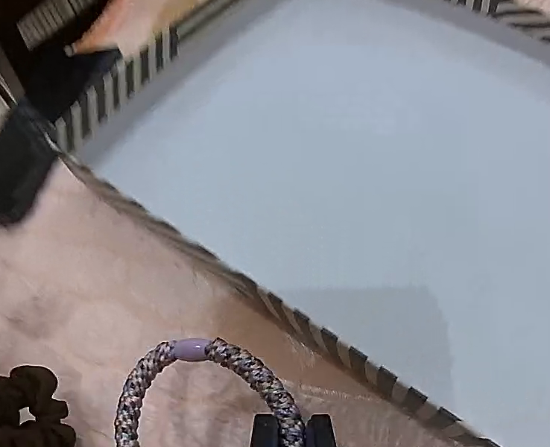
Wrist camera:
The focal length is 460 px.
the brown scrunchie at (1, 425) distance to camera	0.119 meters
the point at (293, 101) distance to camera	0.246 meters
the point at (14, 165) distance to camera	0.266 meters
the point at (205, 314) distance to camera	0.188 meters
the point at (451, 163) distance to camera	0.206 meters
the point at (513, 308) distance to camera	0.163 meters
